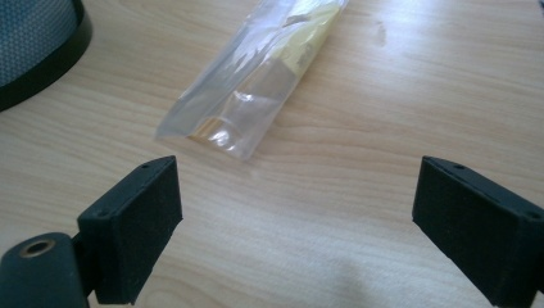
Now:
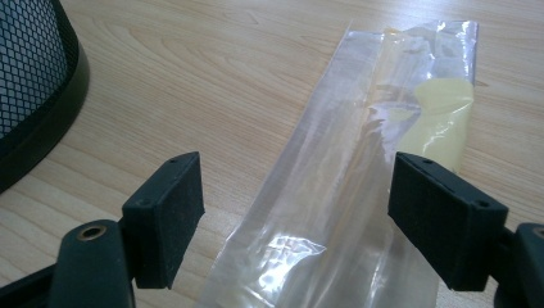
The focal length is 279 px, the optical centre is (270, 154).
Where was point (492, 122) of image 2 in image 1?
[368, 34]
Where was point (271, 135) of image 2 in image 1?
[213, 51]
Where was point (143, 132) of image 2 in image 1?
[129, 56]
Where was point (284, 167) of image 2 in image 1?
[219, 66]
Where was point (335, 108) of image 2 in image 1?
[258, 33]
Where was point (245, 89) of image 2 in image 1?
[198, 28]
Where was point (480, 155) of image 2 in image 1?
[353, 52]
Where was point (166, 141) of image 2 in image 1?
[144, 59]
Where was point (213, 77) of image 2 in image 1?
[177, 23]
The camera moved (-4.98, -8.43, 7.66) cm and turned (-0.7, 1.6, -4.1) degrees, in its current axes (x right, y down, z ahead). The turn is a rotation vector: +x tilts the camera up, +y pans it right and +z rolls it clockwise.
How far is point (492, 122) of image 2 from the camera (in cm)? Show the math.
In image 1: (368, 34)
Lens distortion: small
Corrected for the turn = (368, 34) rotated by (0.7, -1.6, 4.1) degrees = (368, 38)
Parallax in x = 368 - 492 = -124 px
Pixels from centre = 368 - 270 = 98 px
Depth = (focal length * move right - pixels from centre * move ahead) / parallax = (279 * (-4.98) - 98 * 7.66) / (-124) = (-1389.42 - 750.68) / (-124) = -2140.1 / (-124) = 17.3 cm
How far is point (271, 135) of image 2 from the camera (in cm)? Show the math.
In image 1: (213, 51)
Lens distortion: small
Corrected for the turn = (213, 51) rotated by (0.7, -1.6, 4.1) degrees = (212, 42)
Parallax in y = 42 - 135 = -93 px
Pixels from centre = 42 - 154 = -112 px
Depth = (focal length * move down - pixels from centre * move ahead) / parallax = (279 * (-8.43) - (-112) * 7.66) / (-93) = (-2351.97 - (-857.92)) / (-93) = -1494.05 / (-93) = 16.1 cm
